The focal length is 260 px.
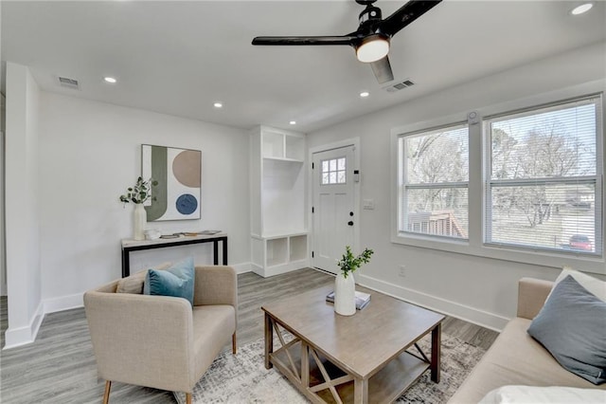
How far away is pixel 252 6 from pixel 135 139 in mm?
2651

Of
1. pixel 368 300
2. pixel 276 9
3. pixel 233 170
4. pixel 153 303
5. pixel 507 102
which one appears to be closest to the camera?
pixel 153 303

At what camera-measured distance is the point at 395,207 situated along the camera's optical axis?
10.8 ft

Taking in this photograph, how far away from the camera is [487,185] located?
2590mm

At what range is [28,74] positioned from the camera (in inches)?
93.2

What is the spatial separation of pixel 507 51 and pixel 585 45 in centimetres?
57

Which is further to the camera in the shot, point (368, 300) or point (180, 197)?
point (180, 197)

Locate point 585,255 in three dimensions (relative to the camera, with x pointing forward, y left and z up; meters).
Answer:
(2.07, -2.26, -0.43)

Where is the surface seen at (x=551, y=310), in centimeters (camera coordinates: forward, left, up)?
(147, -141, -62)

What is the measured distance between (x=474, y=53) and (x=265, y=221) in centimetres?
352

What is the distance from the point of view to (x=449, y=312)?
2.82 m

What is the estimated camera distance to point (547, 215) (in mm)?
2273

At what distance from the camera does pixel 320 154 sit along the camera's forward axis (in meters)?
4.44

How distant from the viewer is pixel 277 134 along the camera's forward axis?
4.58 metres

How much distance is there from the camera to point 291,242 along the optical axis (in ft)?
15.7

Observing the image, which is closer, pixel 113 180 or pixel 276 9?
pixel 276 9

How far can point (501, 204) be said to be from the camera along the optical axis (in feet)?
8.30

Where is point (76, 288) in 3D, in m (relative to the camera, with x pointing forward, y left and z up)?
(3.06, 2.68, -1.02)

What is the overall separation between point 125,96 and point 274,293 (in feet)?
9.82

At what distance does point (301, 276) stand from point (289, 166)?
1.96 meters

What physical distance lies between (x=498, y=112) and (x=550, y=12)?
2.97ft

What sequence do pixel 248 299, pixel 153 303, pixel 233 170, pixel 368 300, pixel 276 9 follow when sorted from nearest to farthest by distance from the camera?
pixel 153 303 → pixel 276 9 → pixel 368 300 → pixel 248 299 → pixel 233 170

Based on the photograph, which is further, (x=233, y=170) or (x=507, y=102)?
(x=233, y=170)
